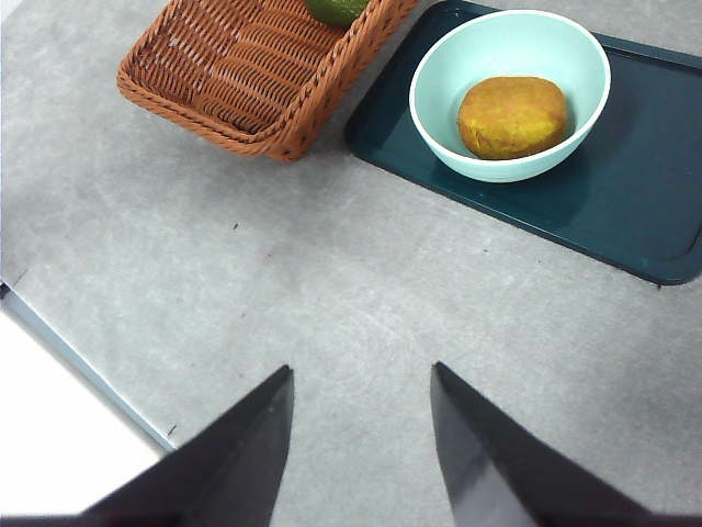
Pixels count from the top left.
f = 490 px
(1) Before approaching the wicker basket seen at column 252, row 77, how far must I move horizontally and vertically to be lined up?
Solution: Aligning the claw with the wicker basket in the end effector's frame takes 0.097m to the left and 0.065m up.
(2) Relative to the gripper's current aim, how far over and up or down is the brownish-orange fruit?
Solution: To aim the arm at the brownish-orange fruit, jog it 0.095m to the right and 0.045m up.
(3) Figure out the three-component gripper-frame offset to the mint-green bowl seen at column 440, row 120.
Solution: Relative to the gripper's fingertips, the mint-green bowl is positioned 0.056m to the right, 0.039m up and 0.256m forward.
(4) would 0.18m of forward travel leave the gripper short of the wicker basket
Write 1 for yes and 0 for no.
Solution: 1
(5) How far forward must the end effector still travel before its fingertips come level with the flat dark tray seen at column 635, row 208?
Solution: The remaining forward travel before the fingers are even with the flat dark tray is 0.201m.
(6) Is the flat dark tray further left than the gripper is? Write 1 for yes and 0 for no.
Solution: 0
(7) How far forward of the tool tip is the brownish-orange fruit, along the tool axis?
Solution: The forward offset of the brownish-orange fruit from the gripper's fingertips along the gripper's pointing direction is 0.220m.
